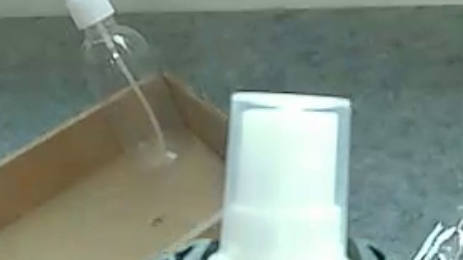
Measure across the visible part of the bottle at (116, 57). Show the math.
True size ≈ 4.0 cm
Endpoints: (85, 73), (148, 42)
Size in the image = √((148 - 85)² + (73 - 42)²) = 70 px
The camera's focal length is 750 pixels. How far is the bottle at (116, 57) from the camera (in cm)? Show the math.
Depth = focal length · true size / size in the image = 750 · 4.0 / 70 = 42.9 cm
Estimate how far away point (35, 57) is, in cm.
63.3
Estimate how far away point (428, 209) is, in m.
0.405
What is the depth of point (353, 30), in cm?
54.9
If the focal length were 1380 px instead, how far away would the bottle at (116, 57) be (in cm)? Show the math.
Depth = focal length · true size / size in the image = 1380 · 4.0 / 70 = 78.9 cm
